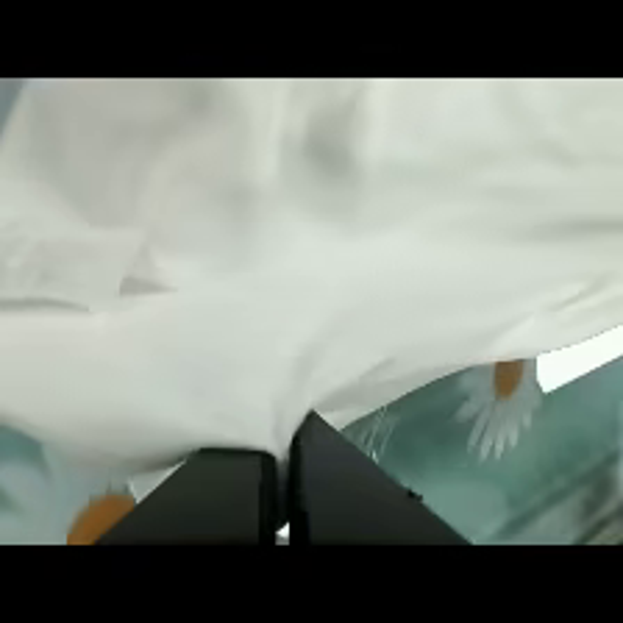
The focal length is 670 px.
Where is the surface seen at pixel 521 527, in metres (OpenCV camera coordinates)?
(0.189, 0.168, 0.546)

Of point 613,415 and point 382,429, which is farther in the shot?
point 613,415

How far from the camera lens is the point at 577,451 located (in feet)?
1.925

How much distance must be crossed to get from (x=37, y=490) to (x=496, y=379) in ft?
1.074

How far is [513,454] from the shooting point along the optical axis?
1.690 ft

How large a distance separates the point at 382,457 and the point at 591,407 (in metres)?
0.275

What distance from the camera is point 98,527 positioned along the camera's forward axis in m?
0.282

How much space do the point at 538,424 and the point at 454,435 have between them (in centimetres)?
11.2

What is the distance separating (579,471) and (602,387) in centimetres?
7.8

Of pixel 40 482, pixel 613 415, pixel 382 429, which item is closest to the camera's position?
pixel 40 482

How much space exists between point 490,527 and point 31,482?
372 millimetres

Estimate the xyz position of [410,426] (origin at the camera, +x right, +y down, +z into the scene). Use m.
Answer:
(0.076, 0.066, 0.423)

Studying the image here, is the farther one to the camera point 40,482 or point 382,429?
point 382,429

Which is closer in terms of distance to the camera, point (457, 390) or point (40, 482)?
point (40, 482)

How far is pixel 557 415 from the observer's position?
0.550 meters

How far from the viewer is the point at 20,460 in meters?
0.256

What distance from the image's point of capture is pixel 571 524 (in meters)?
0.605

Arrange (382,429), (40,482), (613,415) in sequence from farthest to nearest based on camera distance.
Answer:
(613,415) > (382,429) > (40,482)

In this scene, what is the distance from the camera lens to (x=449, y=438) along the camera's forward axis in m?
0.454

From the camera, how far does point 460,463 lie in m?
0.469

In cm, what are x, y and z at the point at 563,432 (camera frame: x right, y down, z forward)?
(23.0, 9.3, 56.2)

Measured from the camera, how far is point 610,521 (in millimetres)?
640

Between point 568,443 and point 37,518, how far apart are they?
45.9 cm
